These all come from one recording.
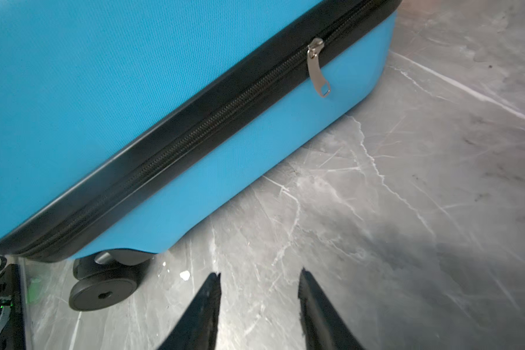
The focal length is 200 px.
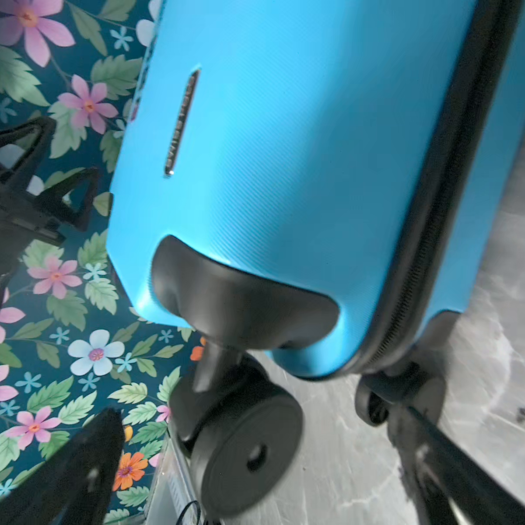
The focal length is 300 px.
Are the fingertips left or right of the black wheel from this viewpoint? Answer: Left
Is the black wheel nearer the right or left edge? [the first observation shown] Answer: Left
